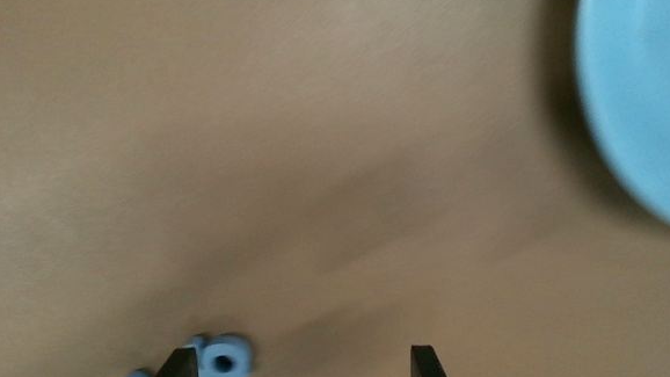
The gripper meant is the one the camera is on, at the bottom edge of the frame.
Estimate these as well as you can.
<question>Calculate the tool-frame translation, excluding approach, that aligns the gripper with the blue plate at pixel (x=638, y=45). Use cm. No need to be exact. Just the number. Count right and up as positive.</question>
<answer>[15, 12]</answer>
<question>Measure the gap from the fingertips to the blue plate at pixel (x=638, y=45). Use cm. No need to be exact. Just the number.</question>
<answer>20</answer>
